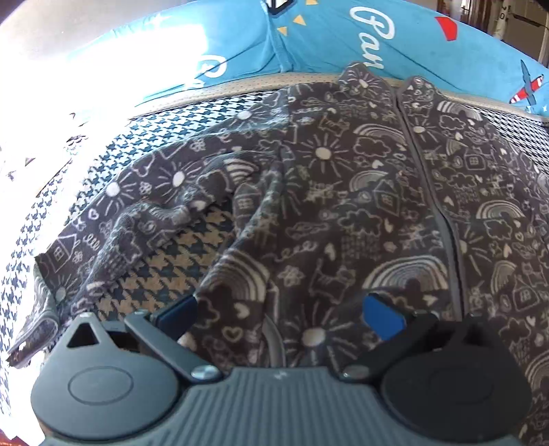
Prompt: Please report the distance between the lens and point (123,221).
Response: Around 0.203 metres.

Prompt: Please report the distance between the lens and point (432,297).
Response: Around 0.161 metres.

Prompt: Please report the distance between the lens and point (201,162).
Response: Around 0.237 metres.

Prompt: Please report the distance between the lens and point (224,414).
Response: Around 0.045 metres.

